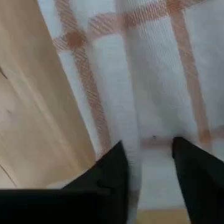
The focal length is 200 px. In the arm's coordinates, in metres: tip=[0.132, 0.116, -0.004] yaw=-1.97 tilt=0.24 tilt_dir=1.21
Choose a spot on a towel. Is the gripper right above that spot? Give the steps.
Towel: at (146, 140)
Going straight down, the gripper lands at: (155, 146)
Error right in the image ≈ -0.006 m
Error up in the image ≈ 0.003 m
Image right, in the arm's axes = (cos(yaw), sin(yaw)) = (cos(-1.97), sin(-1.97)) = (-0.389, -0.921)
Image up, in the arm's axes = (-sin(yaw), cos(yaw)) = (0.921, -0.389)
Move = error right · image right + error up · image up = -0.006 · (-0.389, -0.921) + 0.003 · (0.921, -0.389) = (0.005, 0.004) m
Goal = tip + move = (0.132, 0.116) + (0.005, 0.004) = (0.137, 0.120) m
Distance to move = √(0.005² + 0.004²) = 0.006 m
Lined up (within 0.02 m)? 0.006 < 0.02, so yes
